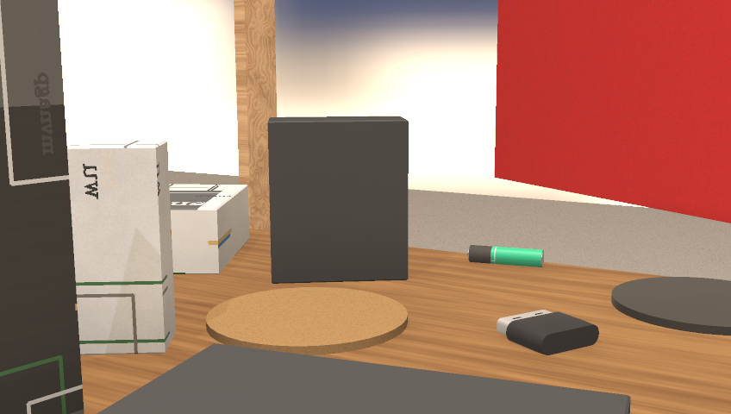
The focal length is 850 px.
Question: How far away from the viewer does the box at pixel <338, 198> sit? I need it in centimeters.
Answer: 46.6 centimetres

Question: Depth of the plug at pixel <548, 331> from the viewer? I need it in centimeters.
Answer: 35.6 centimetres

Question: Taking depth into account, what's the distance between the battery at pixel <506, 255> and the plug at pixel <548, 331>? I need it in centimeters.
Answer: 15.3 centimetres

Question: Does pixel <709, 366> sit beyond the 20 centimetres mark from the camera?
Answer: yep

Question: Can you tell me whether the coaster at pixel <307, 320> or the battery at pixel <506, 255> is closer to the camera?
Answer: the coaster

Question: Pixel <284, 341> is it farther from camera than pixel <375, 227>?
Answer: nope

